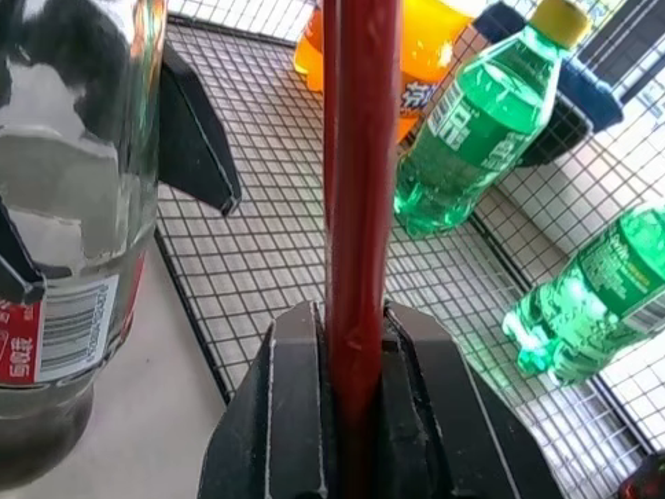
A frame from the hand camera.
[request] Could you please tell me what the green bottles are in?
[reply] A wire mesh basket
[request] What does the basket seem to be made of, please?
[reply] It seems to be made of thin metal wire.
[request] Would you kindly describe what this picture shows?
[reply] Black gripper fingers hold a long red object in front of a wire basket with green and orange drink bottles, while a clear bottle with a red and white label is at the left.
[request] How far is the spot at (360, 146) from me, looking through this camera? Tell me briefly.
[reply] About 60 mm from the camera.
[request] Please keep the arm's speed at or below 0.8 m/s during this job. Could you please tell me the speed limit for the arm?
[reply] 0.8 m/s
